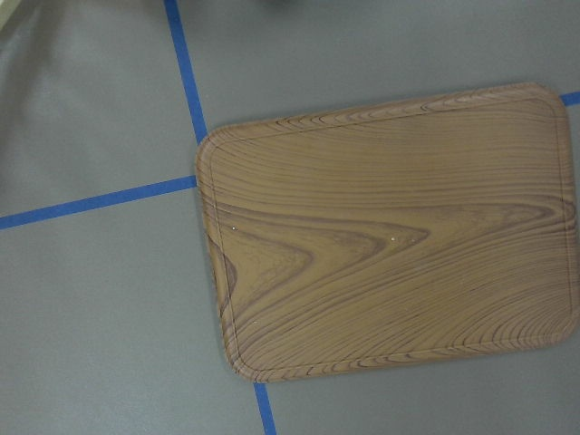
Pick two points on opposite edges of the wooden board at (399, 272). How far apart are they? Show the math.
Actual size ≈ 21.6 cm
Opposite edges: (376, 106), (413, 363)
Size in pixels = √((413 − 376)² + (363 − 106)²) = 260 px
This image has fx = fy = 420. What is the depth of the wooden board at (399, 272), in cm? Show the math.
Depth = focal length × actual size ÷ size in pixels = 420 × 21.6 ÷ 260 = 34.9 cm
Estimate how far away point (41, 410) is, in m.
0.374
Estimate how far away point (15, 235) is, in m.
0.363
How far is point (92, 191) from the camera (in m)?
0.358
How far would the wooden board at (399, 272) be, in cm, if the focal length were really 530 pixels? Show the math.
Depth = focal length × actual size ÷ size in pixels = 530 × 21.6 ÷ 260 = 44.0 cm
